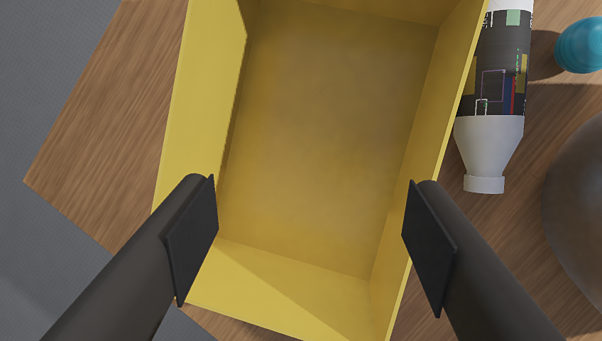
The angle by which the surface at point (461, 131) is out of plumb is 23 degrees.
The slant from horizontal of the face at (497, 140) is 22 degrees.
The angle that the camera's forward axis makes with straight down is 10 degrees.
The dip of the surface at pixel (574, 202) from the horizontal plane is 81 degrees.
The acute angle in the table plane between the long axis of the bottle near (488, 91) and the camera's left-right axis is 89 degrees.
